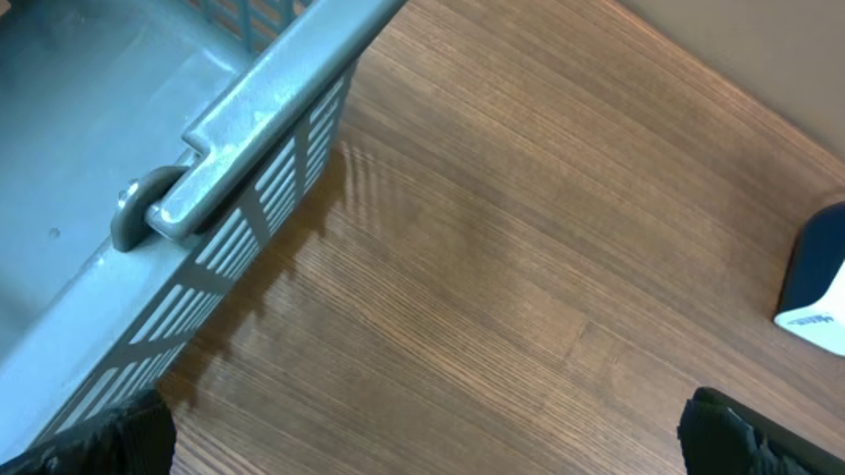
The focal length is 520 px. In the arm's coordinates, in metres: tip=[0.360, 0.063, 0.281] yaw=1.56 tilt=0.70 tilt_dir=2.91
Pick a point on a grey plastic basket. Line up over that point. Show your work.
Grey plastic basket: at (97, 68)
Going straight down, the gripper lands at: (355, 370)
Gap right in the picture ≈ -0.191 m
Gap up in the picture ≈ 0.206 m
Picture right, in the arm's axes = (cos(yaw), sin(yaw)) = (cos(1.56), sin(1.56)) = (0.011, 1.000)
Picture up, in the arm's axes = (-sin(yaw), cos(yaw)) = (-1.000, 0.011)
Move = gap right × picture right + gap up × picture up = -0.191 × (0.011, 1.000) + 0.206 × (-1.000, 0.011) = (-0.208, -0.189) m
Target = tip + move = (0.360, 0.063) + (-0.208, -0.189) = (0.152, -0.126) m
Distance to move = √((-0.208)² + (-0.189)²) = 0.281 m
Lined up before the move (within 0.02 m)? 0.281 ≥ 0.02, so no
